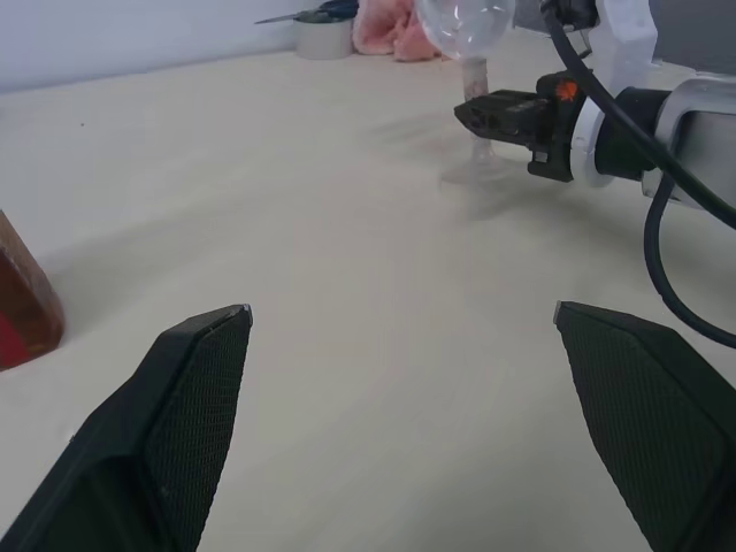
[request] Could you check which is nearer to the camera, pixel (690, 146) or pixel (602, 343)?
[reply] It looks like pixel (602, 343) is nearer.
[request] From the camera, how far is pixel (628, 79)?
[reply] I'd say 233 mm.
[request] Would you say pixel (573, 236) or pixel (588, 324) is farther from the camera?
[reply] Pixel (573, 236).
